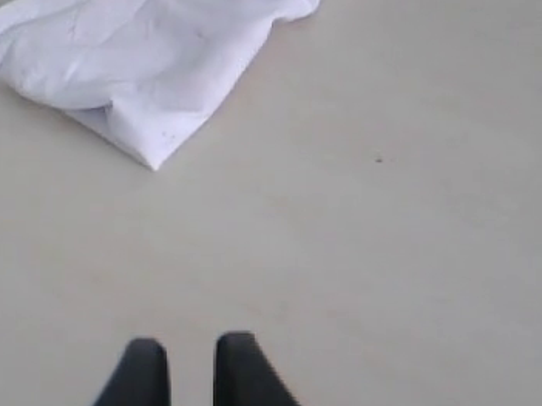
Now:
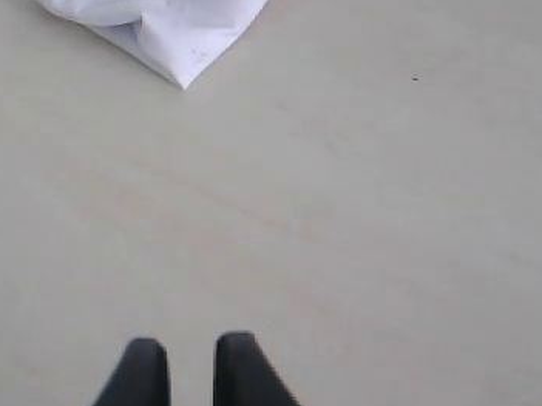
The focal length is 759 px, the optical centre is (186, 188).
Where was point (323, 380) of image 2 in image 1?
out of view
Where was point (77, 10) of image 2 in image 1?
[49, 94]
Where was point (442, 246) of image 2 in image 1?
[408, 326]
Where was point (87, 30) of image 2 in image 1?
[61, 113]
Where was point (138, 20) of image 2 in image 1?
[108, 104]
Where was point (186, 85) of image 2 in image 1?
[156, 167]
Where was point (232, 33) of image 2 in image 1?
[200, 116]
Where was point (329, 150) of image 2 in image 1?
[296, 231]
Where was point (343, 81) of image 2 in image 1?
[308, 162]
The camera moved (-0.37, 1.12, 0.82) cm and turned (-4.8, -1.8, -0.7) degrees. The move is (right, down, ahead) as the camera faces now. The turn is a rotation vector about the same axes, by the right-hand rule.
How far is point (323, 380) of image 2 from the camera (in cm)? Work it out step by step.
Match in image 1: out of view, so can't triangulate
Depth by eye ≈ 39.6 cm
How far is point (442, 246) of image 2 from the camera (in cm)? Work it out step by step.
Match in image 1: (408, 326)
Lens distortion: small
Without the rotation = (408, 326) rotated by (4.8, 1.8, 0.7) degrees = (430, 265)
Parallax in y = 265 - 246 = 19 px
Pixels from centre = 265 - 188 = 77 px
Depth = (focal length * move down - pixels from centre * move ahead) / parallax = (759 * 1.12 - 77 * 0.82) / 19 = (850.08 - 63.14) / 19 = 786.94 / 19 = 41.4 cm
